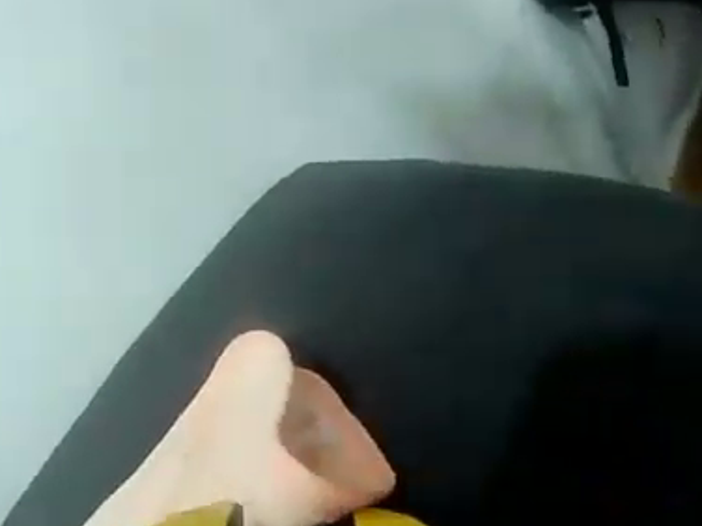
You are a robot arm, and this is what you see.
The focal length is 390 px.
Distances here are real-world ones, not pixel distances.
Between pixel x=322, y=170 and pixel x=505, y=355, the distance is 361 mm.
Pixel x=505, y=355 and pixel x=322, y=170 differ in depth, and the closer of them is pixel x=505, y=355.
In camera coordinates, pixel x=398, y=379 has a depth of 141 mm.
The vector from pixel x=249, y=77 to pixel x=66, y=224 has a length of 363 mm.
The estimated depth of pixel x=66, y=224 from the camera is 493 mm.
The depth of pixel x=193, y=161 is 552 mm.
The camera sees pixel x=17, y=125 at a depth of 423 mm.
In camera coordinates, pixel x=249, y=77 has a depth of 549 mm.
